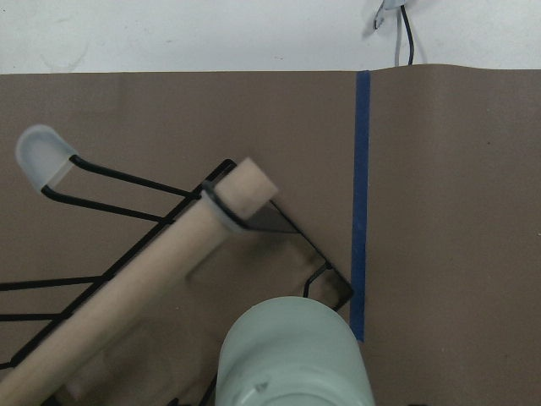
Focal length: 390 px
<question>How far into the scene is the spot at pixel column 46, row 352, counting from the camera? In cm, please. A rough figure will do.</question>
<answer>11 cm.</answer>
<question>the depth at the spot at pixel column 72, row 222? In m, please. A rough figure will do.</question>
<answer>0.32 m.</answer>
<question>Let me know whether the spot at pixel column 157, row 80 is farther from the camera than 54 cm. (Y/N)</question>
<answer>N.</answer>
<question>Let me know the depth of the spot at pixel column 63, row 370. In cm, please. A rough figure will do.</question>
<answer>12 cm.</answer>
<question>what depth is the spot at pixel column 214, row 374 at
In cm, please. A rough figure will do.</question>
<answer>29 cm.</answer>
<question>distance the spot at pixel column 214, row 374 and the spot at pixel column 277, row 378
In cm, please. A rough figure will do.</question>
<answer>18 cm.</answer>
